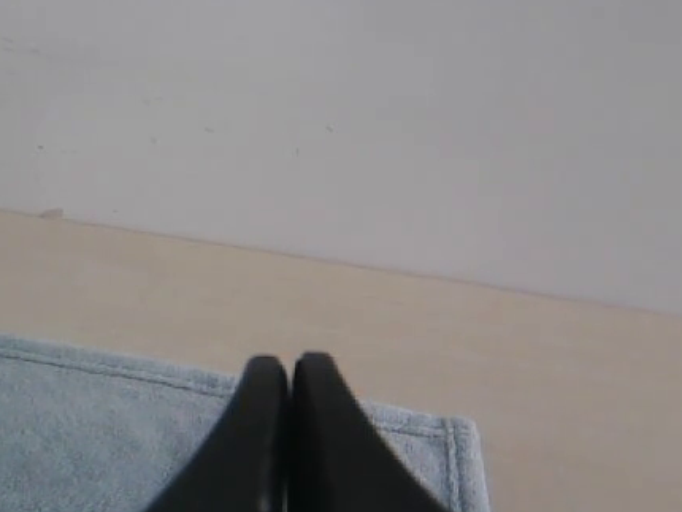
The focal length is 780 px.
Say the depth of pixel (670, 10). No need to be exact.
About 61 centimeters from the camera.

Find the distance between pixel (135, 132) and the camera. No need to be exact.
Somewhere near 67 centimeters.

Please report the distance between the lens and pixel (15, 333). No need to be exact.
Approximately 53 centimeters.

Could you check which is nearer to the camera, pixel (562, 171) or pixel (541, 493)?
Pixel (541, 493) is closer to the camera.

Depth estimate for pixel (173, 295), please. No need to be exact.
Somewhere near 61 centimeters.

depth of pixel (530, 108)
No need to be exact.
64 centimeters, roughly.

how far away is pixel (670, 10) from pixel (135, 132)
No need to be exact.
It comes to 44 centimeters.

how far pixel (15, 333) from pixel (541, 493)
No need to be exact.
About 35 centimeters, straight-line.

